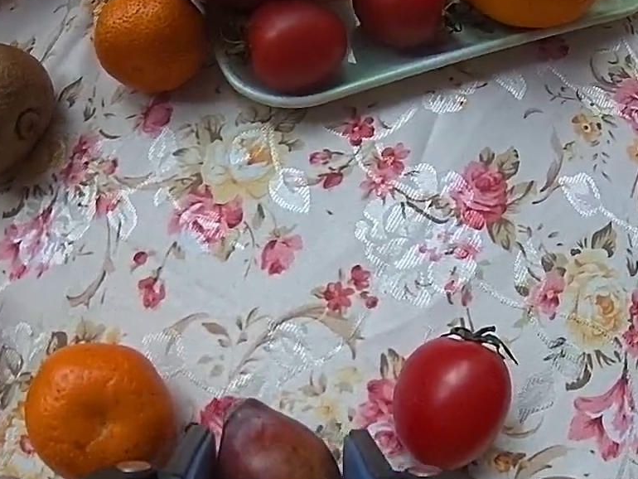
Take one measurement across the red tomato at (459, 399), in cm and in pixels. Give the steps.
Physical size ~ 3.2 cm
Opposite edges: (393, 399), (509, 399)
Size in the image = 509 - 393 = 116 px
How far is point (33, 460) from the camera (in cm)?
18.9
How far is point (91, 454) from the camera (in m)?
0.16
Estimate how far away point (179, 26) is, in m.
0.19
